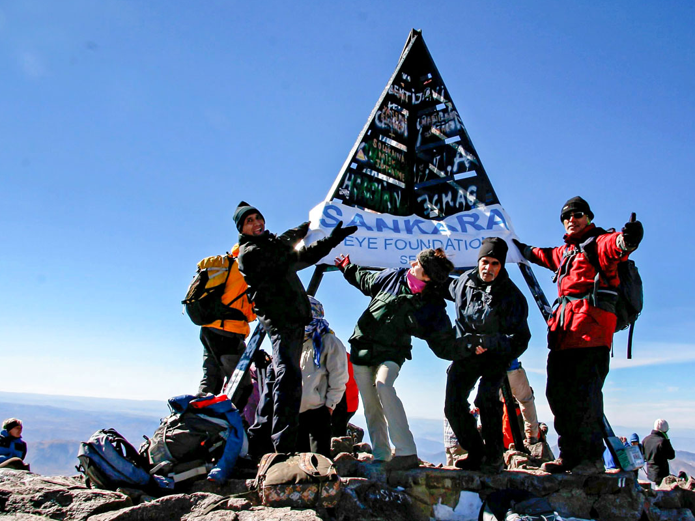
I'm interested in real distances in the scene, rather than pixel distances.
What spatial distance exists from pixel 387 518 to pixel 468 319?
1790 mm

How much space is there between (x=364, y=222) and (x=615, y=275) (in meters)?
3.63

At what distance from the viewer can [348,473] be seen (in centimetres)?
427

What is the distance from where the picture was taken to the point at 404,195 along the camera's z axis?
825cm

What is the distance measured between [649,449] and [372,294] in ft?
17.6

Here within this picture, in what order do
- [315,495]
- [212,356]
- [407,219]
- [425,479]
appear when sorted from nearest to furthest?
[315,495] < [425,479] < [212,356] < [407,219]

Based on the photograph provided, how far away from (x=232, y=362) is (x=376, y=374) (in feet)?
5.47

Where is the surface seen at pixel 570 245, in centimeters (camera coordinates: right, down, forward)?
(196, -13, 455)

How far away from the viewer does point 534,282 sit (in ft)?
23.4

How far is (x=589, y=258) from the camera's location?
14.1ft

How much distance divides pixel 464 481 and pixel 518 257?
3831mm

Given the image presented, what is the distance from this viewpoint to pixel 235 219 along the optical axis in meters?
4.27

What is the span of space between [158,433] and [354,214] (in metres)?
4.15

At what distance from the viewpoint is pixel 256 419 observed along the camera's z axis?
4.17 metres

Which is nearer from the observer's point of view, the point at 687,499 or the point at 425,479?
the point at 425,479

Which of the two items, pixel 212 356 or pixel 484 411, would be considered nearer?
pixel 484 411

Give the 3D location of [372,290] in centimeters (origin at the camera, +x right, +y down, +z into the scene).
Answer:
(24, 29, 508)

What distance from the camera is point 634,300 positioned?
14.2 ft

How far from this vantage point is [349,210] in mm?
7237

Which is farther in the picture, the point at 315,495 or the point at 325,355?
the point at 325,355

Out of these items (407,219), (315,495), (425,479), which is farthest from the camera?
(407,219)

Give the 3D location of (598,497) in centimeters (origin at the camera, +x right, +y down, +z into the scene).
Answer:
(191, 180, 396)

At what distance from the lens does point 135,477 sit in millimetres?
3657
